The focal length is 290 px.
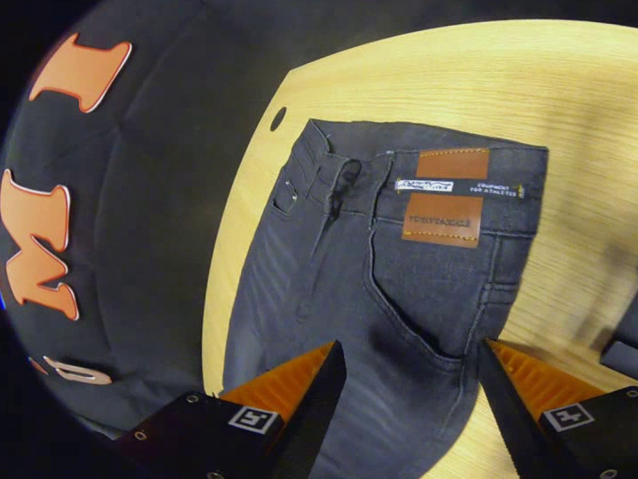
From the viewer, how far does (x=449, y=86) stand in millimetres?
173

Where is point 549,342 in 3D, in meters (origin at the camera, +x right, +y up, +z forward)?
(0.103, -0.059, 0.092)

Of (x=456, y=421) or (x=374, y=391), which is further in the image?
(x=374, y=391)

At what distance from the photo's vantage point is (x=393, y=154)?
0.199 m

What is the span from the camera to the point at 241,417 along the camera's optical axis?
0.073m

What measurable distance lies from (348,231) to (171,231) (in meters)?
0.596

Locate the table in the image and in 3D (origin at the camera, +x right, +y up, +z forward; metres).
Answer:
[635, 133], at (0.148, 0.061, 0.062)

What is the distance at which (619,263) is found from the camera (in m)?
0.071

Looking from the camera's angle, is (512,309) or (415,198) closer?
(512,309)

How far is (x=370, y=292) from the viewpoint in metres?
0.192

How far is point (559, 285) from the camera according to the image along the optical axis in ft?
0.311

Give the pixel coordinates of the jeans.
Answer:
(423,185)

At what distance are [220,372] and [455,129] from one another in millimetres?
735

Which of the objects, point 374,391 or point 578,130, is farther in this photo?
point 374,391

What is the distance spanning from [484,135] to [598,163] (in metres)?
0.075

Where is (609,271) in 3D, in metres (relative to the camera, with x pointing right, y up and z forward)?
(0.124, -0.019, 0.075)

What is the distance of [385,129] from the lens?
0.217 metres

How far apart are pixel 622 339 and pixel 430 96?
22.9 cm

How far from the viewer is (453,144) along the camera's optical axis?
0.515 feet
